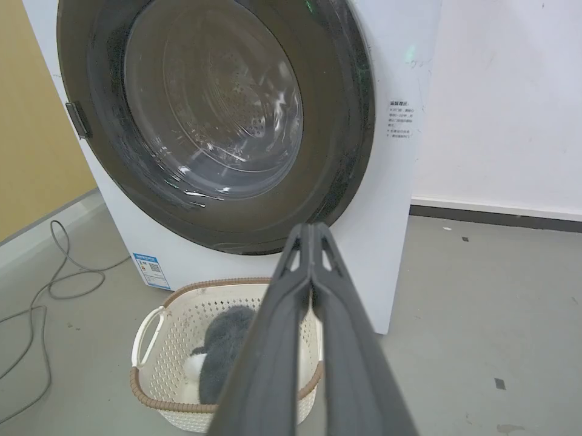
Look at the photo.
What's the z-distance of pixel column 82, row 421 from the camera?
Approx. 56.1 cm.
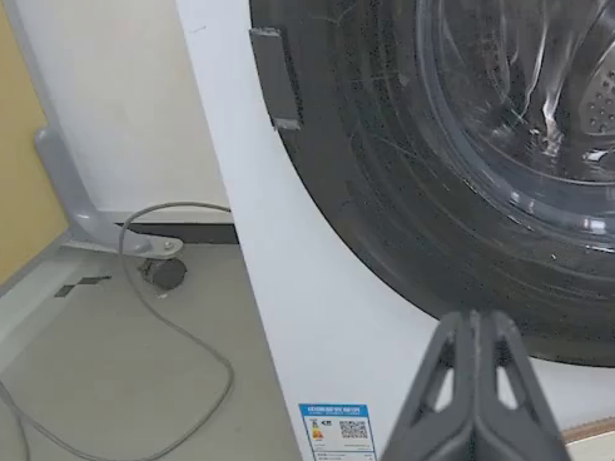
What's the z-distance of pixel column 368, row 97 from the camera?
Approx. 43.1 cm.
